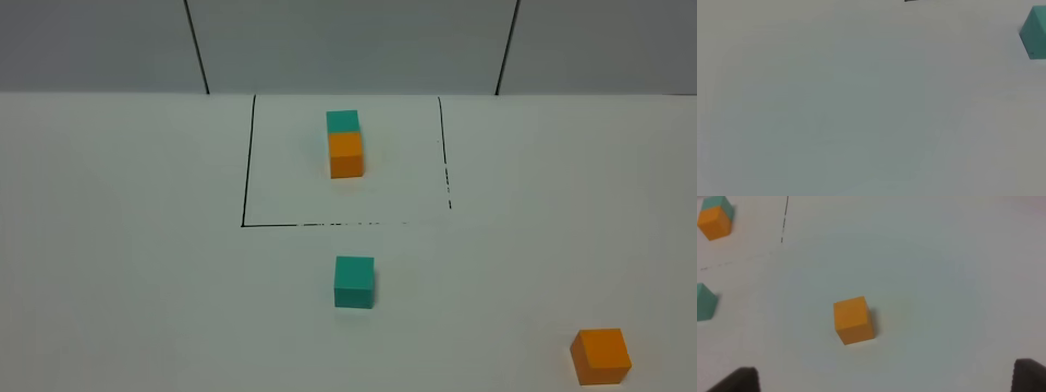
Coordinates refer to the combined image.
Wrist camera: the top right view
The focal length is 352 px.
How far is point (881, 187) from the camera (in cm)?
32.9
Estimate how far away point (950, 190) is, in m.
0.329
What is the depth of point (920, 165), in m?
0.342
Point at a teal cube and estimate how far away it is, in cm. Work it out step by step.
Pixel: (1042, 32)
Endpoints: (1040, 6), (1040, 58)
Size in the image = 58 − 6 = 52 px
Real size ≈ 6.0 cm
Depth = focal length × real size / size in the image = 352 × 6.0 / 52 = 40.6 cm
